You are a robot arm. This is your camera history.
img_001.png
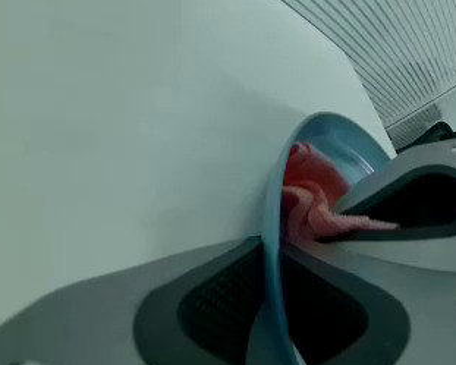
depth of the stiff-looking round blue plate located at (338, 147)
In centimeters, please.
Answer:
19.2 cm
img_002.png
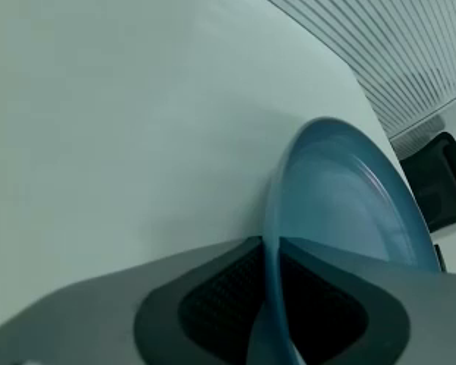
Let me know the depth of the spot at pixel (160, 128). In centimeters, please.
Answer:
12.5 cm
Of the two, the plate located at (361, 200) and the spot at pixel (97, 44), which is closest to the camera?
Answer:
the spot at pixel (97, 44)
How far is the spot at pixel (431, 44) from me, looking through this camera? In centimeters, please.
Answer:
42.0 cm
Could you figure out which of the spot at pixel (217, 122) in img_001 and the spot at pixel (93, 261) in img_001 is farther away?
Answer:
the spot at pixel (217, 122) in img_001
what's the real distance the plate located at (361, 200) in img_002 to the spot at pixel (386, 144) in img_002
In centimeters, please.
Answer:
27.3 cm
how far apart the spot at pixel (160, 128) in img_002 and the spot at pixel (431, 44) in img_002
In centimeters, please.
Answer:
82.0 cm
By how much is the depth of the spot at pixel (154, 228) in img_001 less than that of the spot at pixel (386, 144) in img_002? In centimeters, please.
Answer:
26.3 cm
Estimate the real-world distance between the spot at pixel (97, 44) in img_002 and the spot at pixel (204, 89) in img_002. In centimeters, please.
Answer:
8.0 cm
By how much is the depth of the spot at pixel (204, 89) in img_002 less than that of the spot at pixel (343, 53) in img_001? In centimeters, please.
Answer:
31.1 cm
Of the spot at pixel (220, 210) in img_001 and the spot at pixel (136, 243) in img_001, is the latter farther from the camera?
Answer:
no
